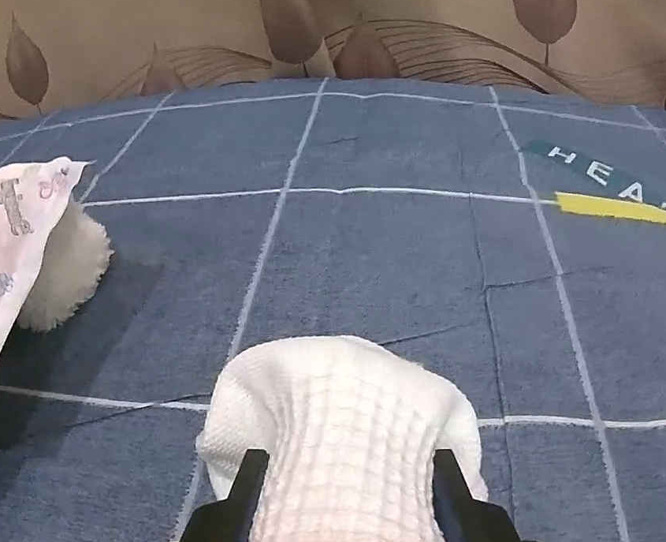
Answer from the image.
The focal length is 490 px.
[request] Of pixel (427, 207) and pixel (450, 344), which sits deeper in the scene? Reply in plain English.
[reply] Pixel (427, 207) lies farther out.
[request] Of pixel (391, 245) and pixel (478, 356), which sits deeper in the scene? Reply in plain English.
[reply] Pixel (391, 245) lies farther out.
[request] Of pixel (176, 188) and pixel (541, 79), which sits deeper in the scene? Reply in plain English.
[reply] Pixel (541, 79) lies farther out.
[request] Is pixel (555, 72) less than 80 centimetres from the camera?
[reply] Yes
